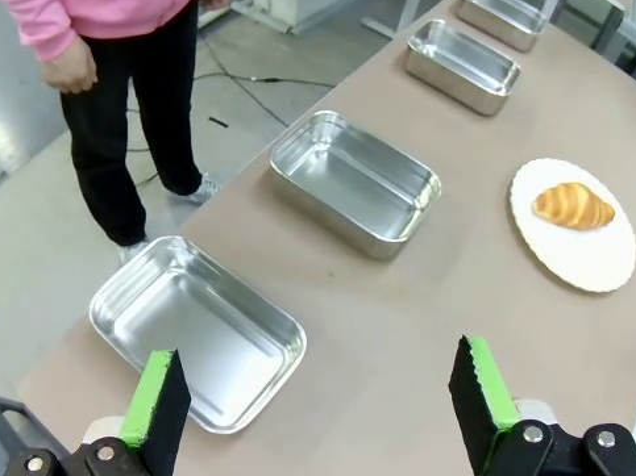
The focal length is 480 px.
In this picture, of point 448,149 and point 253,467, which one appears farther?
point 448,149

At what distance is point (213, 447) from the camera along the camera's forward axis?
0.41m

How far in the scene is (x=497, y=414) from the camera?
103 millimetres

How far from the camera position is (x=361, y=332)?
0.50 metres

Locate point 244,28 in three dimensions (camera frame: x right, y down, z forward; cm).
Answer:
(-35.8, -105.3, 221.6)

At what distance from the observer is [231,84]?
1.98 metres

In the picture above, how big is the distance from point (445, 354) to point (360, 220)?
186 mm

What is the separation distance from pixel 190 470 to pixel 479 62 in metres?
0.75

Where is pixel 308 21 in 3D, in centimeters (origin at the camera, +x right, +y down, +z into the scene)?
(-3.5, -112.6, 231.5)

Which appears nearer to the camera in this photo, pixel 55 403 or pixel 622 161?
pixel 55 403

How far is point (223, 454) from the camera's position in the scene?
40.8 cm

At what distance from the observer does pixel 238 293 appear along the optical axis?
1.495ft

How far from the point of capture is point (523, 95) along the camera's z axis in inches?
30.52

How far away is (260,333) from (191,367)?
0.08 meters

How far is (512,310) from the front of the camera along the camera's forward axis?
53.8cm

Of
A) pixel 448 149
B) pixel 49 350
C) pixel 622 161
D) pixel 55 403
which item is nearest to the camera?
pixel 55 403

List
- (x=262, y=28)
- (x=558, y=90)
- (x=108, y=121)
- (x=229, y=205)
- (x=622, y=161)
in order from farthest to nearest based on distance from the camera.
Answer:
(x=262, y=28)
(x=108, y=121)
(x=558, y=90)
(x=622, y=161)
(x=229, y=205)

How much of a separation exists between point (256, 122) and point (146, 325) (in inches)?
60.13

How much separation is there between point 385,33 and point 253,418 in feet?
7.41

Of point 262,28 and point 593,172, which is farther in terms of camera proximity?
point 262,28

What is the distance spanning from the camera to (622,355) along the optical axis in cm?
52.6

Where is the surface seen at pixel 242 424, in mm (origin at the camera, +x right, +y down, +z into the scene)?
(-63, 161, 386)

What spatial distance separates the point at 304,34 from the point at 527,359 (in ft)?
6.93
